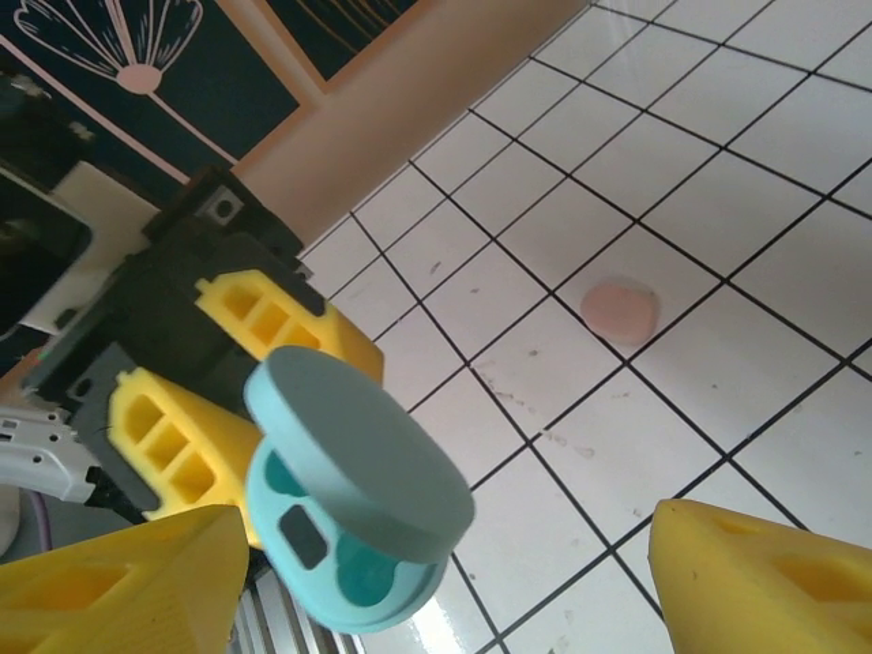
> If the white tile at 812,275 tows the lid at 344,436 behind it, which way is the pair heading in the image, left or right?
Right
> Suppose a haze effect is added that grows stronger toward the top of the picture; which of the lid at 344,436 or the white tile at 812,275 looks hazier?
The white tile
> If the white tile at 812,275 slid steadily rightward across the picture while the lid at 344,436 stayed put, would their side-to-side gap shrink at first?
No
